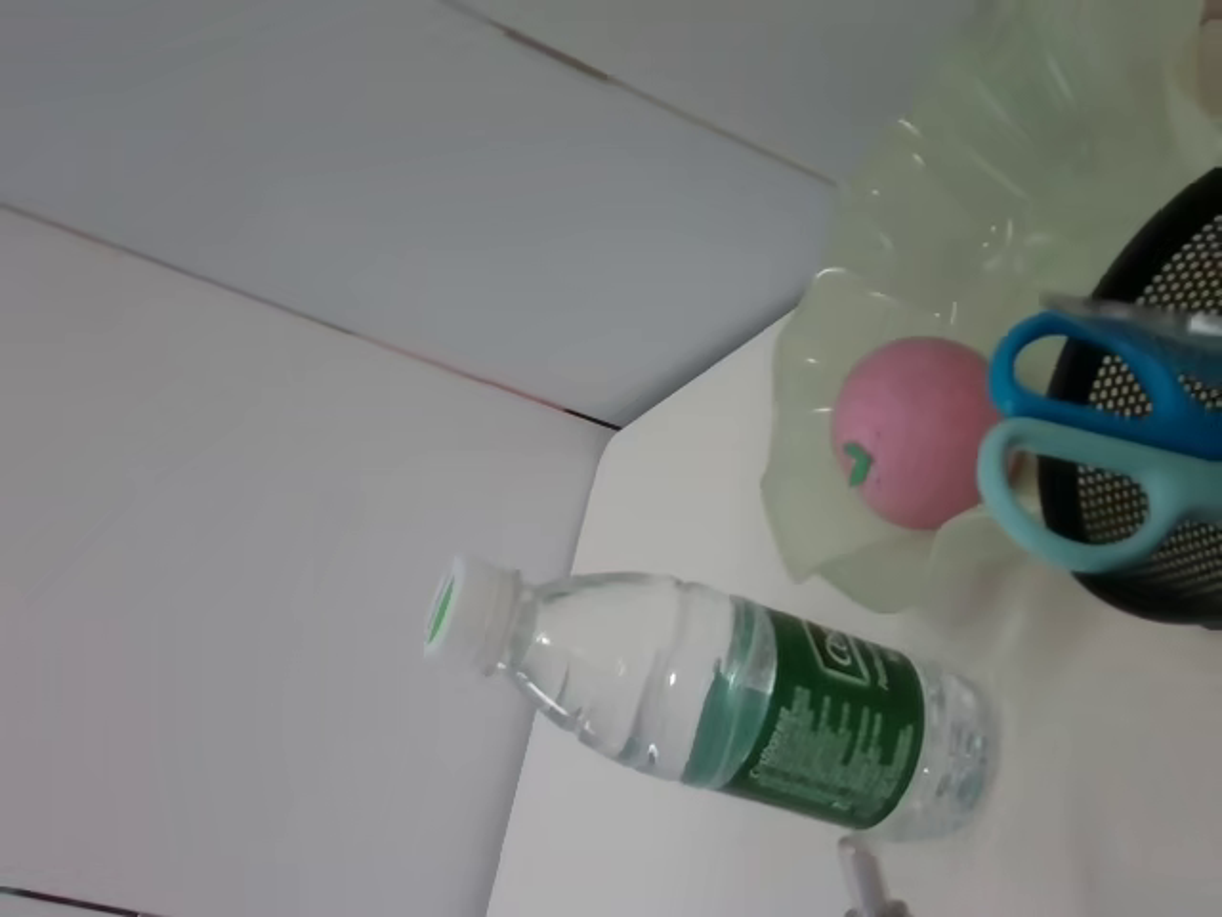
If this photo were mirrored by mistake, on which side of the bottle at pixel x=690, y=682 would the blue scissors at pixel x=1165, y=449 appear, right or left?

left

If the blue scissors slid sideways at a constant speed, which way, left or right, would get it out of the photo sooner?

right

Would the bottle at pixel x=690, y=682 need a longer hook than the blue scissors to pull it in to the camera?

yes

